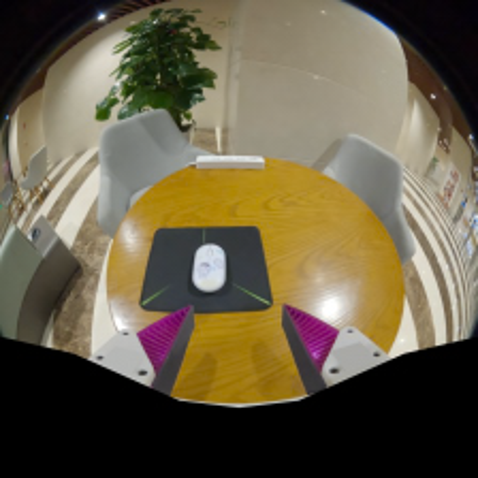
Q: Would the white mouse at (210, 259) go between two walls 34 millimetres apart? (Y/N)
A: N
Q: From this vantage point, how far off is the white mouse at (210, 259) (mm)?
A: It's roughly 348 millimetres from the lens.
